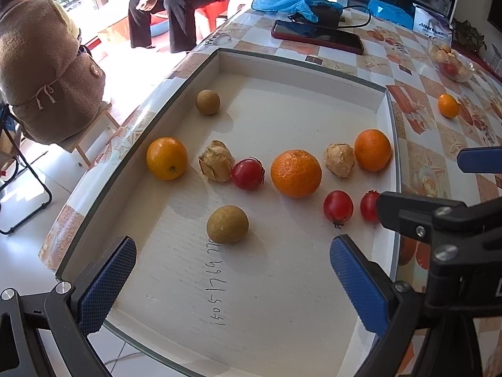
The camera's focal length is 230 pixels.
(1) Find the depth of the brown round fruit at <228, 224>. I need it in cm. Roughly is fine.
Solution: approx. 14 centimeters
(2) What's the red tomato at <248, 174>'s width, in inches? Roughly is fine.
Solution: approx. 1 inch
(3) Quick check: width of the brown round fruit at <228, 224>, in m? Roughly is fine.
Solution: approx. 0.03 meters
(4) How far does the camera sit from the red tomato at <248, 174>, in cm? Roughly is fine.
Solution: approx. 17 centimeters
